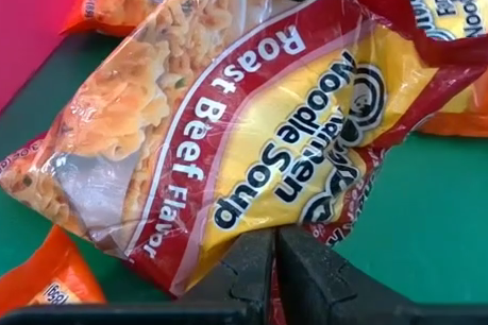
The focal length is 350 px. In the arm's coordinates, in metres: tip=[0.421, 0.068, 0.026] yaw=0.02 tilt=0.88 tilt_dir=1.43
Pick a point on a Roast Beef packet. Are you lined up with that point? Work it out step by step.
Roast Beef packet: pixel (250, 137)
Where the gripper would land if lowered vertically: (274, 232)
Gap right in the image ≈ -0.012 m
Gap up in the image ≈ 0.019 m
Image right, in the arm's axes = (cos(yaw), sin(yaw)) = (cos(0.02), sin(0.02)) = (1.000, 0.020)
Image up, in the arm's axes = (-sin(yaw), cos(yaw)) = (-0.020, 1.000)
Move = gap right × image right + gap up × image up = -0.012 × (1.000, 0.020) + 0.019 × (-0.020, 1.000) = (-0.012, 0.019) m
New position = tip + move = (0.421, 0.068) + (-0.012, 0.019) = (0.409, 0.087) m
Distance to move = √((-0.012)² + 0.019²) = 0.022 m
Lined up (within 0.02 m)? 0.022 ≥ 0.02, so no
